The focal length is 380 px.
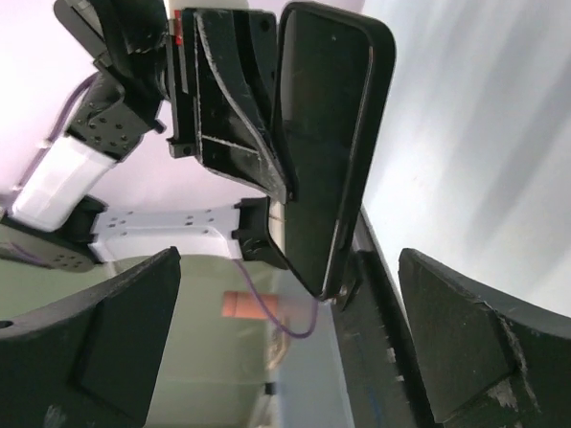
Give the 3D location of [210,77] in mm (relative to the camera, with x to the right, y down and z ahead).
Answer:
(-47, -86, 235)

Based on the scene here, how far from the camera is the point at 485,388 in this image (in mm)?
82

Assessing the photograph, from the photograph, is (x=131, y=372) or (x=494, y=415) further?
(x=131, y=372)

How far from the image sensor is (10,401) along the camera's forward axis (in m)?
0.062

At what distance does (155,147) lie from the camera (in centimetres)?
74.7

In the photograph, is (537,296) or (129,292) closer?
(129,292)

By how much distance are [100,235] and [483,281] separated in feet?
1.492

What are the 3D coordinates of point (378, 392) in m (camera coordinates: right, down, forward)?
(0.095, 0.182, 0.379)

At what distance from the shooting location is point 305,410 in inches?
24.20

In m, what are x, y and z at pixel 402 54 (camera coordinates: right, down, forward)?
(0.139, -0.190, 0.438)

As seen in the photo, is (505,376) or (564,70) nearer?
(505,376)

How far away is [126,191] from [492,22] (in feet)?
2.380

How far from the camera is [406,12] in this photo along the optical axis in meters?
0.441

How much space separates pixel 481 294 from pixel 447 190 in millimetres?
244

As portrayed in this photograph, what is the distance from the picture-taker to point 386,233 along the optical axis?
42.1 centimetres

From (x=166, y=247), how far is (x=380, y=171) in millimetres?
302

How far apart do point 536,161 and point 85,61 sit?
2.323ft

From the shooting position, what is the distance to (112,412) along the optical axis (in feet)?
0.306

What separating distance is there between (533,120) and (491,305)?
0.667 feet

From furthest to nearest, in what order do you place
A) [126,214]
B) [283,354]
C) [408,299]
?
[283,354] → [126,214] → [408,299]

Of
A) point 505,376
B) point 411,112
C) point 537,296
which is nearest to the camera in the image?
point 505,376

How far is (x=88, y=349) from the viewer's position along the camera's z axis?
3.25 inches

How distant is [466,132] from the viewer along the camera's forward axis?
0.301 metres
